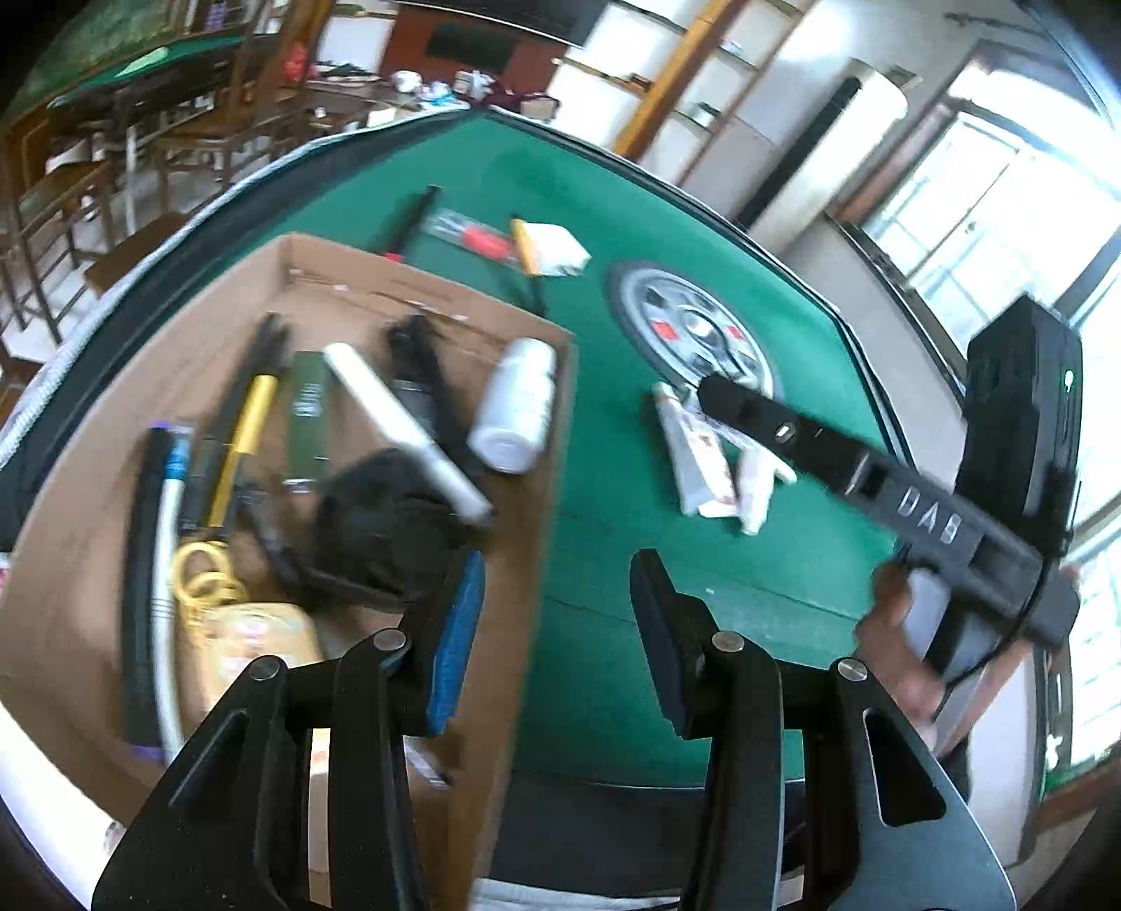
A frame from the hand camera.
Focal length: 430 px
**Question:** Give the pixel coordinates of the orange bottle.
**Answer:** No orange bottle in view, so I can't say.

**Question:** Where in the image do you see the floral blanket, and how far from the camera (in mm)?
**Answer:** I can't see the floral blanket here.

**Question:** Where in the image do you see a white tube, and how far from the camera (in mm)?
**Answer:** <407, 428>, 186 millimeters

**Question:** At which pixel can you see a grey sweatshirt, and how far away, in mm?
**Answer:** This photo doesn't show any grey sweatshirt.

**Question:** Point to any green table, then give the depth in mm.
**Answer:** <631, 491>, 259 millimeters

**Question:** Find a round grey dial. Give the pixel, then the depth in mm.
**Answer:** <694, 337>, 390 millimeters

